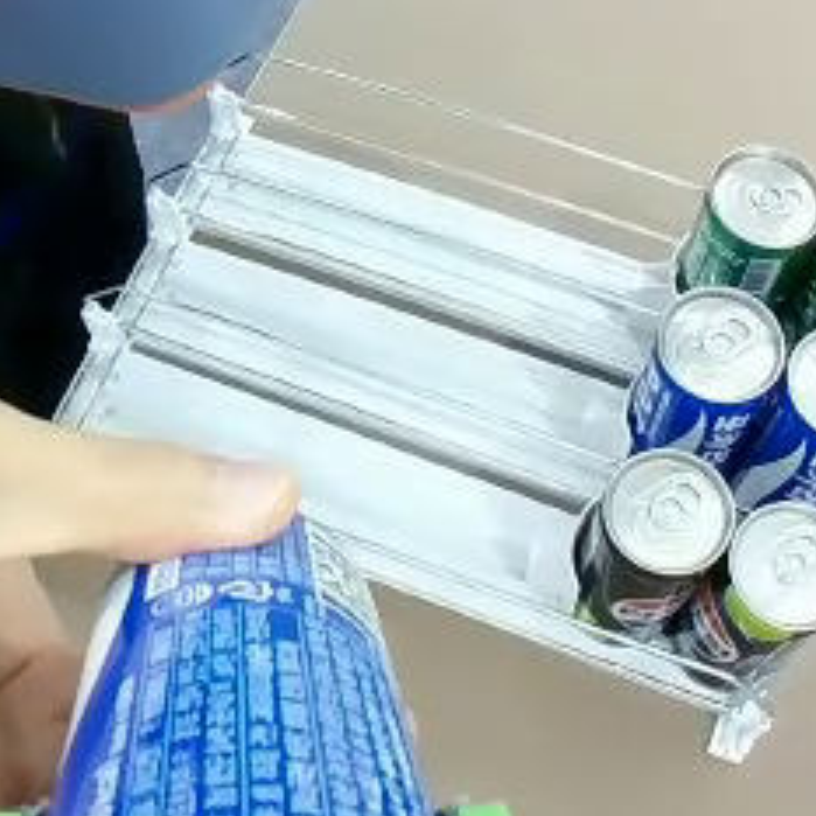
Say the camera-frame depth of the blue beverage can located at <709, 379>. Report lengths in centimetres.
46.9

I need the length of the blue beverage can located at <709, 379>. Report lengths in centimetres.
7.1

